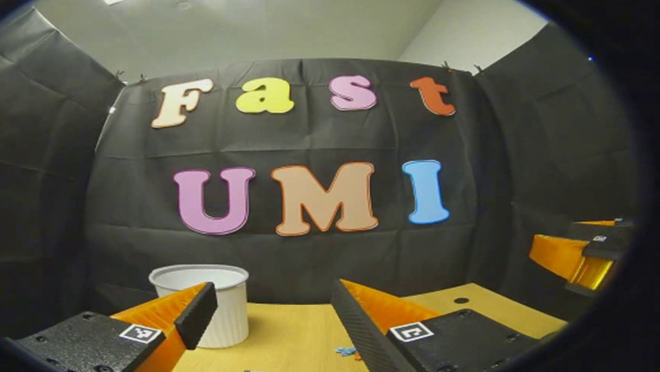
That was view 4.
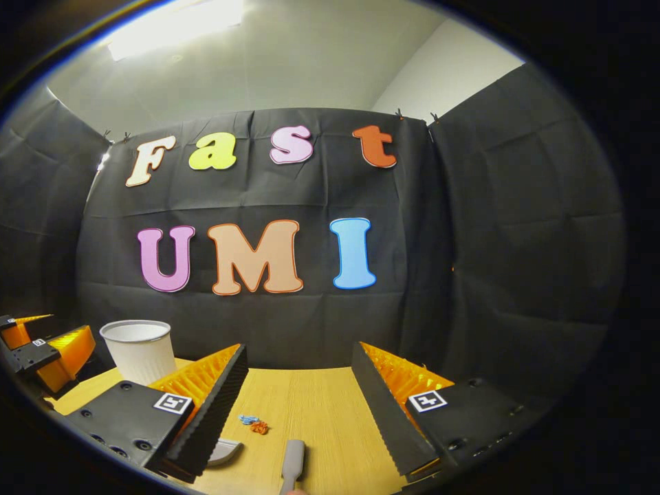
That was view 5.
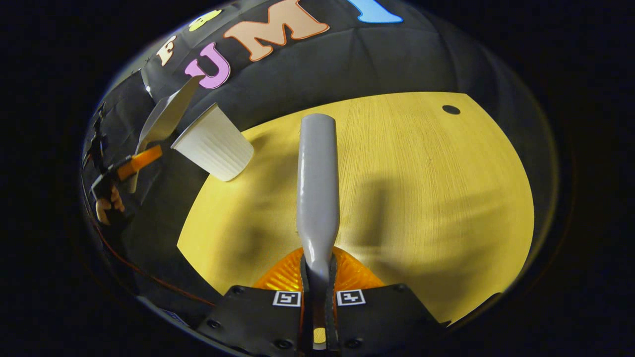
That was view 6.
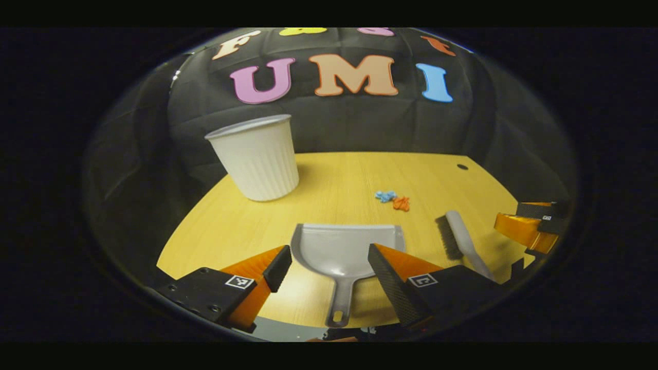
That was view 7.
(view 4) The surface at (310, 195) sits 69.4 centimeters from the camera.
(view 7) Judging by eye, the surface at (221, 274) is 7.2 centimeters from the camera.
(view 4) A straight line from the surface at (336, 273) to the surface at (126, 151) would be 87.0 centimeters long.
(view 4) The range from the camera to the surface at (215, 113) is 70.8 centimeters.
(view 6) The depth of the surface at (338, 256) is 11.5 centimeters.
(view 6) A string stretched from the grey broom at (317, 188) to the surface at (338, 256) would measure 6.0 centimeters.
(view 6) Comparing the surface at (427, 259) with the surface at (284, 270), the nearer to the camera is the surface at (284, 270).
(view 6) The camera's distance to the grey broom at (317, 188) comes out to 11.2 centimeters.
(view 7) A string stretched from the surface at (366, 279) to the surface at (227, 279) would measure 22.9 centimeters.
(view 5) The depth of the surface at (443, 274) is 76.5 centimeters.
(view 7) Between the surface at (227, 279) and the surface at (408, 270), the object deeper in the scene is the surface at (408, 270).
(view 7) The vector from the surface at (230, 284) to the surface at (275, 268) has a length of 4.6 centimeters.
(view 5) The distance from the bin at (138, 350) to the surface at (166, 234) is 51.5 centimeters.
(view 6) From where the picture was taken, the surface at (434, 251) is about 14.0 centimeters away.
